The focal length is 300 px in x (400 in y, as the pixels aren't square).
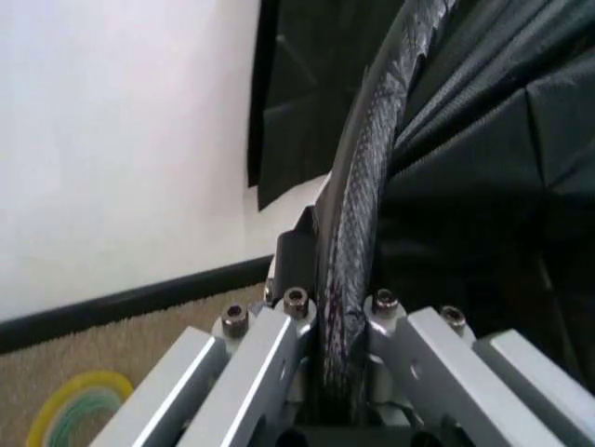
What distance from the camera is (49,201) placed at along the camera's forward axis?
1.106 ft

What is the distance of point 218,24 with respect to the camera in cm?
31.0

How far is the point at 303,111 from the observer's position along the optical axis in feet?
1.225

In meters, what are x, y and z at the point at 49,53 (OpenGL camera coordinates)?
(-0.217, 0.114, -0.264)

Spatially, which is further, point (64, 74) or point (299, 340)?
point (64, 74)

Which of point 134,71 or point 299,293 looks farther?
point 134,71

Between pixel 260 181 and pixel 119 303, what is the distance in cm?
27.7

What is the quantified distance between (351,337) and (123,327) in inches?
19.62

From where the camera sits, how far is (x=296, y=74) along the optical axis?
336mm

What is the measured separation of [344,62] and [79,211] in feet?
1.135

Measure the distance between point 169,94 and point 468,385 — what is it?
13.54 inches

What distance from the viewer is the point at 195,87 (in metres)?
0.337

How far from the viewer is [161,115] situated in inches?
13.30

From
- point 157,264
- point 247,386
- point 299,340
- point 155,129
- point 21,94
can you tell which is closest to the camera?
point 247,386

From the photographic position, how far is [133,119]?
1.071 feet

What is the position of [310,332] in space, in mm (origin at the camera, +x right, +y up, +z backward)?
(5, -24, -91)

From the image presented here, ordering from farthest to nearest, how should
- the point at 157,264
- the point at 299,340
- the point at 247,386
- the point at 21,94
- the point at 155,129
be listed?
the point at 157,264
the point at 155,129
the point at 21,94
the point at 299,340
the point at 247,386

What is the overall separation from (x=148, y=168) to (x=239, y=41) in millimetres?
158

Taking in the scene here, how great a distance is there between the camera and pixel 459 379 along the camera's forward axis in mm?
65

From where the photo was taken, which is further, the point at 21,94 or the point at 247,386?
the point at 21,94

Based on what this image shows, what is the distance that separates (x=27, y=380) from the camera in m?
0.409

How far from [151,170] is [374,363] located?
1.162ft

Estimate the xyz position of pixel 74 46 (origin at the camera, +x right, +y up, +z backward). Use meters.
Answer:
(-0.198, 0.121, -0.268)
